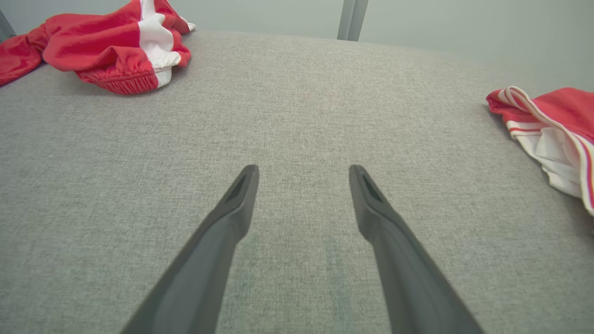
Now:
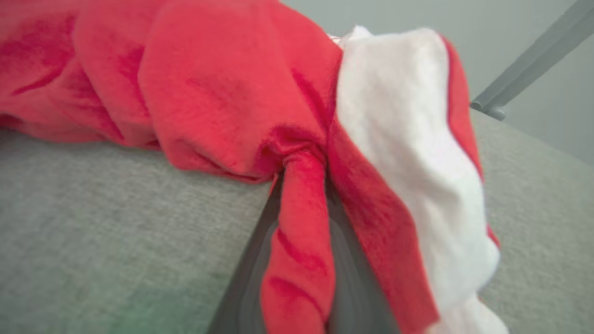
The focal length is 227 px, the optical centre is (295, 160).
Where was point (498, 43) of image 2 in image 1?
[322, 13]
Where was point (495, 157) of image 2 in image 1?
[252, 40]
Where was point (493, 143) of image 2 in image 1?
[255, 38]
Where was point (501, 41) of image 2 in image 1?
[322, 11]
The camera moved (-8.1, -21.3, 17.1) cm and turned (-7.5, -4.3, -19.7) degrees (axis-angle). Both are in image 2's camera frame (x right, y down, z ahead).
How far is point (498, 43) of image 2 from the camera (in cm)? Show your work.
Match in image 1: (322, 13)
Lens distortion: too large to triangulate
Depth by eye: about 34.9 cm
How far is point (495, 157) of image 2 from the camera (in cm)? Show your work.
Match in image 1: (252, 40)
Lens distortion: too large to triangulate
Depth by eye: about 12.1 cm
